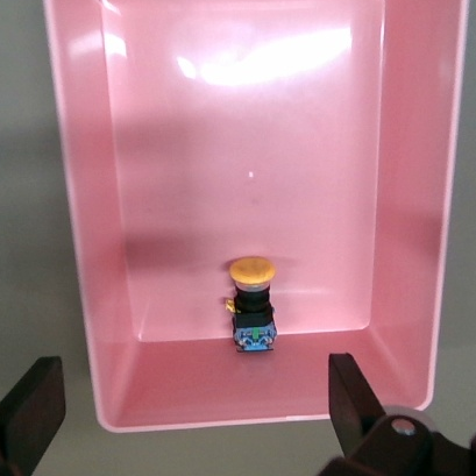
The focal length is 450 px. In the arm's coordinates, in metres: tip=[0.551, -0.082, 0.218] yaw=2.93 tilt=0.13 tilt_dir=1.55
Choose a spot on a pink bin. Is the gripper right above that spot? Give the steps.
Pink bin: at (258, 77)
Going straight down, the gripper lands at: (204, 204)
Offset right in the picture ≈ 0.045 m
Offset up in the picture ≈ 0.105 m
Picture right, in the arm's axes = (cos(yaw), sin(yaw)) = (cos(2.93), sin(2.93)) = (-0.978, 0.210)
Picture up, in the arm's axes = (-sin(yaw), cos(yaw)) = (-0.210, -0.978)
Move = offset right × picture right + offset up × picture up = 0.045 × (-0.978, 0.210) + 0.105 × (-0.210, -0.978) = (-0.066, -0.093) m
Target = tip + move = (0.551, -0.082) + (-0.066, -0.093) = (0.485, -0.175) m
Length of the move = √((-0.066)² + (-0.093)²) = 0.114 m
Lined up (within 0.02 m)? 0.114 ≥ 0.02, so no
